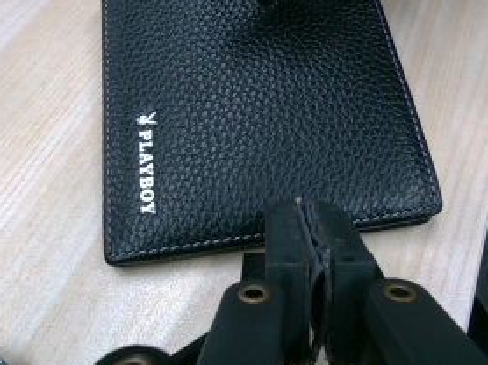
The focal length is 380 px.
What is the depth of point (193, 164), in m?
0.114
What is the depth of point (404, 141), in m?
0.118
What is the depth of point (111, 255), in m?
0.106
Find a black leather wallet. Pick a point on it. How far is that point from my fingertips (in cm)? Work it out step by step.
Where the fingertips would meet: pixel (304, 230), depth ≈ 11.4 cm
Black leather wallet: pixel (260, 114), depth ≈ 12.0 cm
Ahead = object depth - fingertip depth = 12.0 - 11.4 = 0.6 cm
Right of the fingertips ≈ -1.3 cm
Down from the fingertips ≈ -3.6 cm
Total distance = √(ahead² + right² + down²) = √(0.6² + (-1.3)² + (-3.6)²) = 3.9 cm
